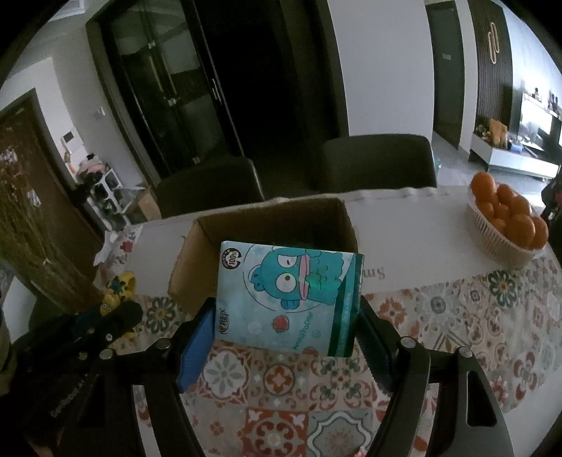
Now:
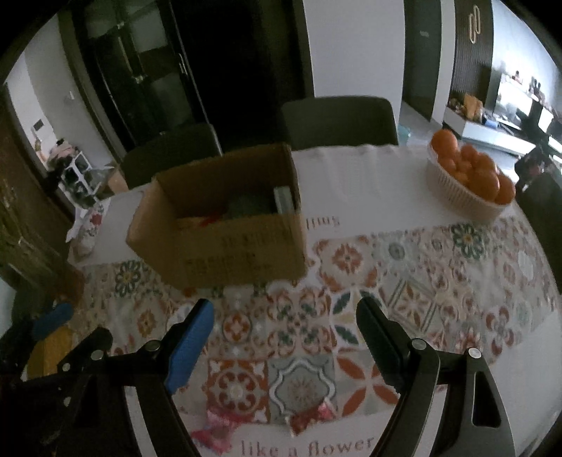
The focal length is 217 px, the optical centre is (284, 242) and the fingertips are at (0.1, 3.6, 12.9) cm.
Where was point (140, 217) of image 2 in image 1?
[182, 265]
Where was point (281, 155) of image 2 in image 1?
[334, 209]
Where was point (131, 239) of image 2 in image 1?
[174, 290]
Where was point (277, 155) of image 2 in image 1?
[330, 209]
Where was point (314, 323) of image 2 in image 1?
[357, 378]
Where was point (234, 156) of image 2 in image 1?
[284, 206]
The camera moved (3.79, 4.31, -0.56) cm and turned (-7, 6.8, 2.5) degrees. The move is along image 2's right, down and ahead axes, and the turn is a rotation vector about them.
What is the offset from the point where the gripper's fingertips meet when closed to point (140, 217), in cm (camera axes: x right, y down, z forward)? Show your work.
In image 1: (182, 265)
Lens distortion: too large to triangulate
Depth ~ 26.8 cm
Right of the camera ~ -21.2 cm
Down from the camera ~ -3.6 cm
From the fingertips = (right, down, depth) - fingertips = (-21.2, -3.6, 26.8) - (0.1, 3.6, 12.9) = (-21.3, -7.2, 13.9) cm
Between the fingers? no
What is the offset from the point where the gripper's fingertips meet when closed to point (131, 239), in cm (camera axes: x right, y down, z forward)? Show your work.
In image 1: (174, 290)
Lens distortion: too large to triangulate
Depth ~ 23.1 cm
Right of the camera ~ -20.0 cm
Down from the camera ~ -0.4 cm
From the fingertips = (right, down, depth) - fingertips = (-20.0, -0.4, 23.1) - (0.1, 3.6, 12.9) = (-20.1, -4.0, 10.2) cm
Between the fingers? no
